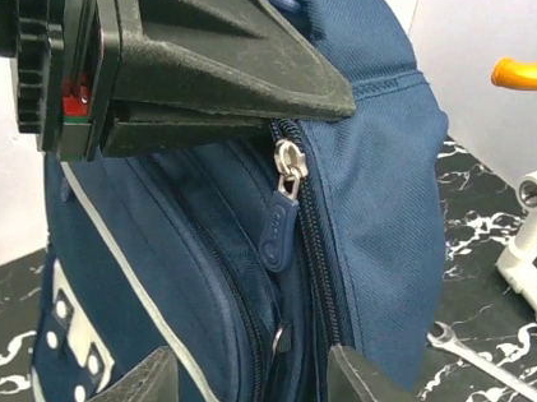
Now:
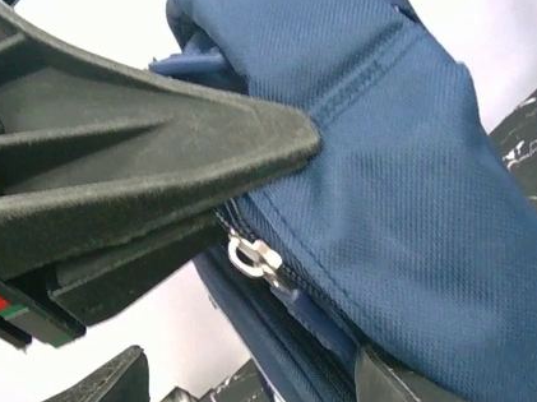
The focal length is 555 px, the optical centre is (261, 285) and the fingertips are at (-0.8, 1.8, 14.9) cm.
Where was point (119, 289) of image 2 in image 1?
[159, 140]
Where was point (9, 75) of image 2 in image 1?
out of view
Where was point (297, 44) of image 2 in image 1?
[359, 34]
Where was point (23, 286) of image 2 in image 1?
[110, 107]
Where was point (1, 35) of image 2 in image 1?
out of view
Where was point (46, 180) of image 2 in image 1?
[177, 36]
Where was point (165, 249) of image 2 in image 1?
[216, 128]
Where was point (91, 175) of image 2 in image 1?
[209, 51]
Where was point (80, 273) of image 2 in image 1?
[150, 117]
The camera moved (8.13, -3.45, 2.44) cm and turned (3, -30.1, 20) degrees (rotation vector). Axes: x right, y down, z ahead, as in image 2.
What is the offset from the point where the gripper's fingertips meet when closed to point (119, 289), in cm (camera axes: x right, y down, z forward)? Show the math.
Same point in image 1: (159, 140)
Lens distortion: small
Without the rotation = (159, 140) rotated by (-3, 30.1, -20) degrees = (412, 160)
Parallax in x = 412 − 119 = 293 px
Pixels from centre = 412 − 261 = 151 px
Depth = (focal length × move right − pixels from centre × move ahead) / parallax = (555 × 8.13 − 151 × 2.44) / 293 = (4512.15 − 368.44) / 293 = 4143.71 / 293 = 14.1 cm
Right of the camera = (x − centre x) × depth / focal length = (119 − 261) × 14.1 / 555 = -3.6 cm
Down from the camera = (y − centre y) × depth / focal length = (289 − 285) × 14.1 / 555 = 0.1 cm
Offset = (right, down, depth) − fingertips = (-3.6, 0.1, 14.1) − (-0.8, 1.8, 14.9) = (-2.8, -1.7, -0.8) cm
If I closed now, would that point be between the fingertips? maybe
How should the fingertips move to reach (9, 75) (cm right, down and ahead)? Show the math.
Same point in image 1: out of view, so can't triangulate
Estimated depth ≈ 14.6 cm
Right of the camera = (x − centre x) × depth / focal length = (9 − 261) × 14.6 / 555 = -6.6 cm
Down from the camera = (y − centre y) × depth / focal length = (75 − 285) × 14.6 / 555 = -5.5 cm
Offset = (right, down, depth) − fingertips = (-6.6, -5.5, 14.6) − (-0.8, 1.8, 14.9) = (-5.8, -7.3, -0.3) cm
If I closed now, would that point be between the fingertips? no
